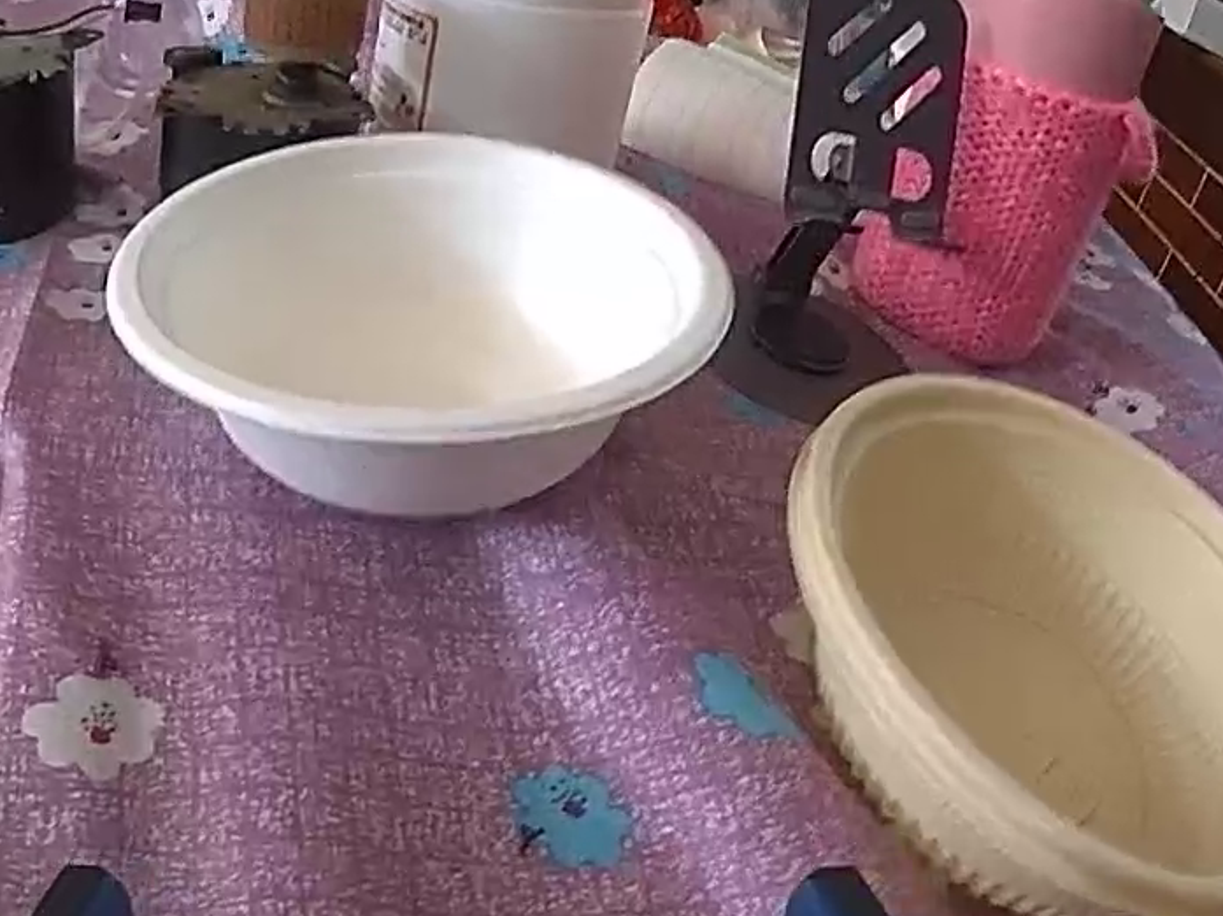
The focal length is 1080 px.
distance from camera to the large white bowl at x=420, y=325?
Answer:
273 mm
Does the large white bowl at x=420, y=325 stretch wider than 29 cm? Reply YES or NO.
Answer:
NO
